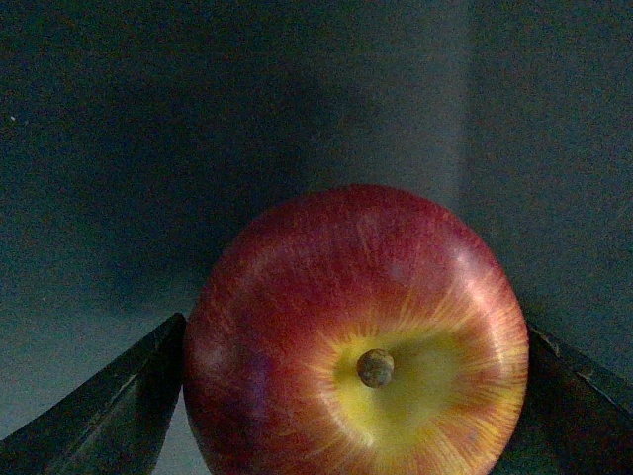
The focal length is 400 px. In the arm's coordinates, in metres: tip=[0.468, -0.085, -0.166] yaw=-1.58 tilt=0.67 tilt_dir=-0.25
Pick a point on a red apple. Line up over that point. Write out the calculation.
Red apple: at (356, 341)
Going straight down, the gripper lands at: (347, 330)
Offset right in the image ≈ -0.007 m (as if seen from straight overhead; perspective puts the point's pixel right of the landing spot)
Offset up in the image ≈ 0.001 m
Image right, in the arm's axes = (cos(yaw), sin(yaw)) = (cos(-1.58), sin(-1.58)) = (-0.009, -1.000)
Image up, in the arm's axes = (-sin(yaw), cos(yaw)) = (1.000, -0.009)
Move = offset right × image right + offset up × image up = -0.007 × (-0.009, -1.000) + 0.001 × (1.000, -0.009) = (0.001, 0.007) m
Target = tip + move = (0.468, -0.085) + (0.001, 0.007) = (0.469, -0.078) m
Length of the move = √(0.001² + 0.007²) = 0.007 m
Lined up already (within 0.02 m)? 0.007 < 0.02, so yes
